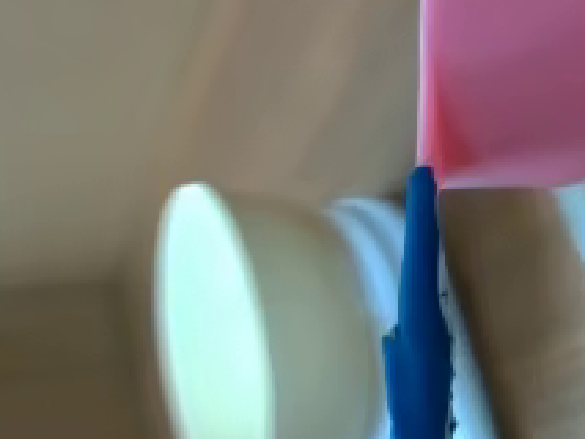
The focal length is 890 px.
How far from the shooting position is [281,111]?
611 mm

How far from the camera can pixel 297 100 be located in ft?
1.913

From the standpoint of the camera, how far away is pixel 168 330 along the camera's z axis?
516 millimetres

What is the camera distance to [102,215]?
3.473ft

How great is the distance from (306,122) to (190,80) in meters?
0.257

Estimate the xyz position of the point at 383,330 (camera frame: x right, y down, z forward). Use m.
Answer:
(0.042, 0.051, 0.401)

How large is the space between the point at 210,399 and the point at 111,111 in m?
0.421

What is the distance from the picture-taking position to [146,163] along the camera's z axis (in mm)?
966

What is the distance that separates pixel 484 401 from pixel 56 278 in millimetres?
901

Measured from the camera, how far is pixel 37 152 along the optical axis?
903 millimetres

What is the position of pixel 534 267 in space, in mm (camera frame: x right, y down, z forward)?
(100, 20, 358)

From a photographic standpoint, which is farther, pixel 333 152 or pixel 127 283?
pixel 127 283

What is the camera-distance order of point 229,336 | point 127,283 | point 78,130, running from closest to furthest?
point 229,336 → point 78,130 → point 127,283

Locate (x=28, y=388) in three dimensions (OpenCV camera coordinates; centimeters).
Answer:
(-32.6, 21.5, 117.7)

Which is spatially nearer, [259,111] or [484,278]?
[484,278]

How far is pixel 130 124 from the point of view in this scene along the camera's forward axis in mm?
888

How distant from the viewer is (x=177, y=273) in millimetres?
508

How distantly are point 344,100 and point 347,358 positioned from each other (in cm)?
18.1

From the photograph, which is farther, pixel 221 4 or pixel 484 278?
pixel 221 4

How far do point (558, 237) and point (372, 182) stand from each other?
163 mm

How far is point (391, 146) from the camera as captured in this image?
46.6 cm

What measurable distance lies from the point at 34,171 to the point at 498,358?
25.83 inches

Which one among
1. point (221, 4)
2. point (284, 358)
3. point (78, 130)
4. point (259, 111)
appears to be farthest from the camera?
point (78, 130)
